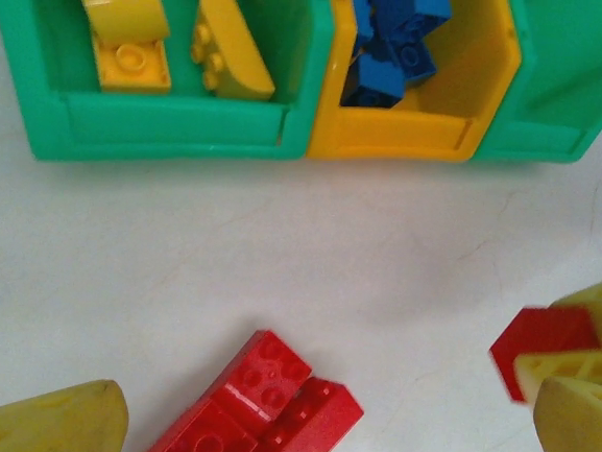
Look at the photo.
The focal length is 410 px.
Question: Which sideways direction, left or right, would bring the gripper nearer to the blue lego at (x=404, y=19) as the camera sees it?
Answer: right

Question: If you stood facing the lens, would the large red lego at (x=538, y=329) be on your right compared to the blue lego at (x=404, y=19)?
Answer: no

Question: After the wrist spins the camera 360 degrees about its viewing axis, where does the orange bin at (x=441, y=120) appear, left or right?
Answer: right

